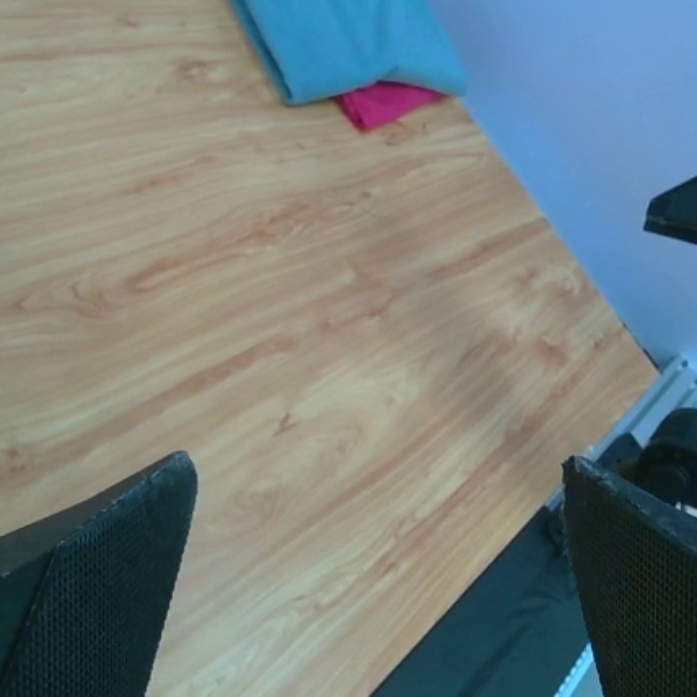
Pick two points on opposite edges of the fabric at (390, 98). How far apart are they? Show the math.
Physical size ≈ 4.3 cm
Edge pixels: (384, 82), (398, 118)
Size in pixels = sqrt((398 - 384)^2 + (118 - 82)^2) = 39 px
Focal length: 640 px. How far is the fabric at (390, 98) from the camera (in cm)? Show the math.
Depth = focal length * physical size / size in pixels = 640 * 4.3 / 39 = 70.6 cm
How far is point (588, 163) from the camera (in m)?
0.840
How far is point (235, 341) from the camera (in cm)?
52.7
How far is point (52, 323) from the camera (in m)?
0.455
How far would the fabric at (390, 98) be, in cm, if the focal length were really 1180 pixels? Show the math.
Depth = focal length * physical size / size in pixels = 1180 * 4.3 / 39 = 130.1 cm
